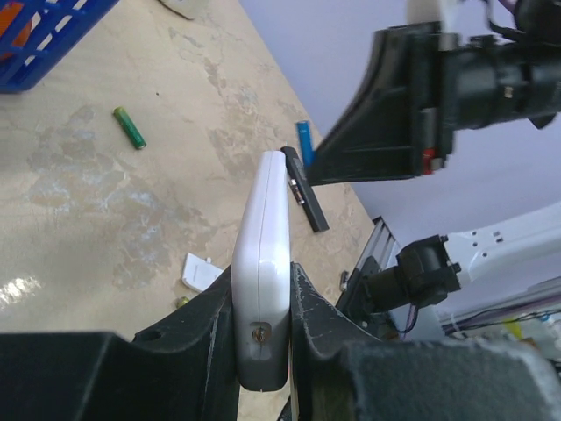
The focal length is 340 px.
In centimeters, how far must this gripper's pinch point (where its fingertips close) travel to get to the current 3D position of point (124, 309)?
15.9

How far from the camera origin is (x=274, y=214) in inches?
4.56

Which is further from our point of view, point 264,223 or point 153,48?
point 153,48

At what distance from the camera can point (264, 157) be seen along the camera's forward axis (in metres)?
0.184

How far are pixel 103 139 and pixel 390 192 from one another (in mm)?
631

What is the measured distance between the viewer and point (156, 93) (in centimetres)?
39.0

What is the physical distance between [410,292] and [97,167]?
1.398 feet

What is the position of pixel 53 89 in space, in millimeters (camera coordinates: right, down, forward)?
(-198, -105, 287)

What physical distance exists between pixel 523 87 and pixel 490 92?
0.025 m

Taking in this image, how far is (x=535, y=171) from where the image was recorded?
664mm

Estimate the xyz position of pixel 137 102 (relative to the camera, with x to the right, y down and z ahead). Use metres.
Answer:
(-0.158, -0.118, 0.359)

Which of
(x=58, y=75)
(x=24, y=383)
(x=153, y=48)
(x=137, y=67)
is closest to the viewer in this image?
(x=24, y=383)

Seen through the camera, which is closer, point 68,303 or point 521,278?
point 68,303

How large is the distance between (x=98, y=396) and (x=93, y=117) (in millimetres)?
329

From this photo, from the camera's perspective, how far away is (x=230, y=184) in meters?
0.422

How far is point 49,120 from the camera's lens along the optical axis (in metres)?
0.272

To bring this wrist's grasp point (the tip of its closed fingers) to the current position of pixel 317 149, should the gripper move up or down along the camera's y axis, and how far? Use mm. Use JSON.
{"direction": "up", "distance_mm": 73}

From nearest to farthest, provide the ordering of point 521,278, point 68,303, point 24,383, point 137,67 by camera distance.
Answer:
point 24,383, point 68,303, point 137,67, point 521,278

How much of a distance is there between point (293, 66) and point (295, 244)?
0.481m

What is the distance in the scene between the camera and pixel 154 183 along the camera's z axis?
32.8cm

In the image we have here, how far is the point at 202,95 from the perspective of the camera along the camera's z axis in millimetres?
466

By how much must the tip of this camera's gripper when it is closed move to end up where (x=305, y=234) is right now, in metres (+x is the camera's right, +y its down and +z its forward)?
(0.037, 0.008, 0.366)

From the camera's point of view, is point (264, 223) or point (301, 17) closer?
point (264, 223)

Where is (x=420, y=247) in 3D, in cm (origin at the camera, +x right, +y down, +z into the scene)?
(19.5, 5.0, 49.6)

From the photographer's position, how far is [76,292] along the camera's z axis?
9.08 inches

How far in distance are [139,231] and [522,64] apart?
313mm

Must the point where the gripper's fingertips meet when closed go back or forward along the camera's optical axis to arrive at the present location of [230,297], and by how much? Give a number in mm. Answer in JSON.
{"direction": "back", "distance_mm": 47}
